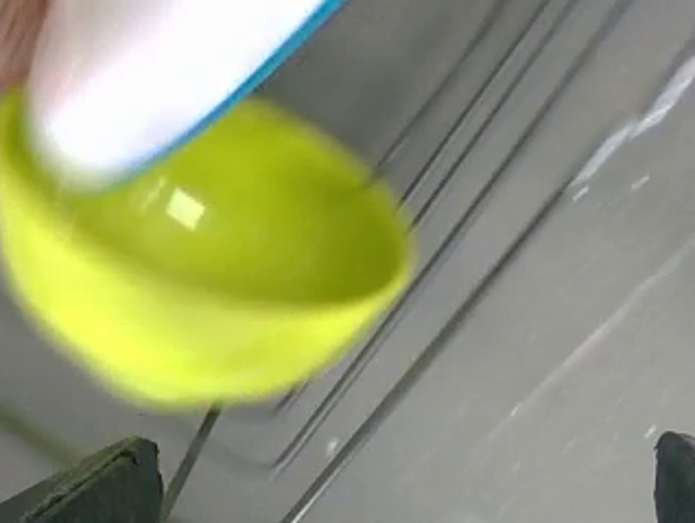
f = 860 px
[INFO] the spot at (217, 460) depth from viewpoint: 32 cm
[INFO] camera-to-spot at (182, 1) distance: 14 cm
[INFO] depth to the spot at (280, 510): 32 cm
